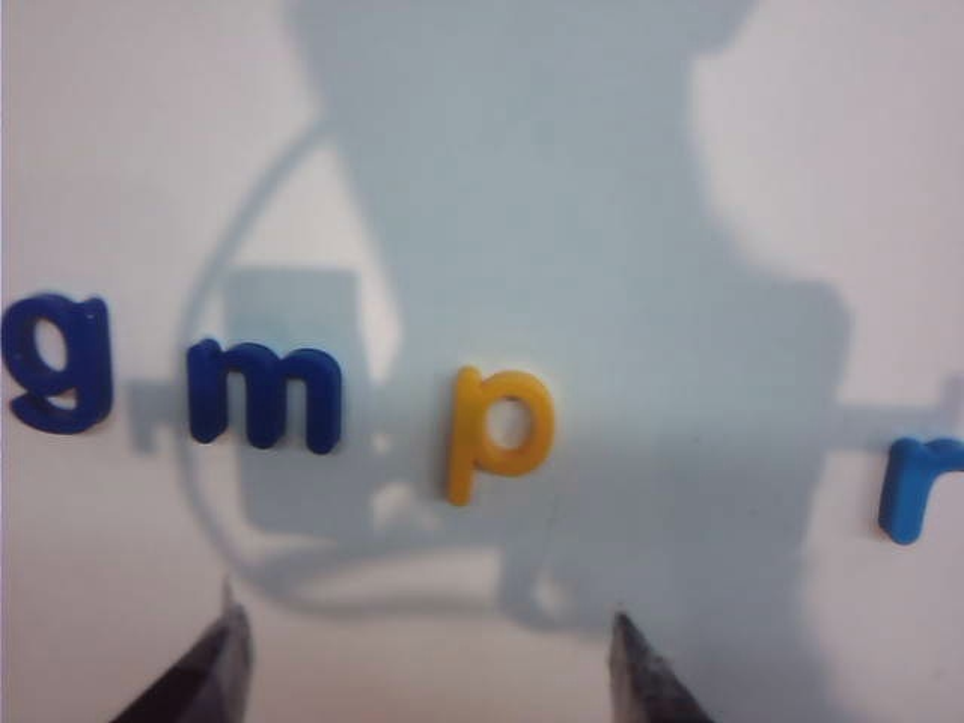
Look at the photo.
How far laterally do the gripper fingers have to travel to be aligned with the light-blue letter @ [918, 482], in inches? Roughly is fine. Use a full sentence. The sideways correction needed to align the end effector with the light-blue letter @ [918, 482] is 4 inches to the right.
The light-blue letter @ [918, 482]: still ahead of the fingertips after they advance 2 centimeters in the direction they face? Yes
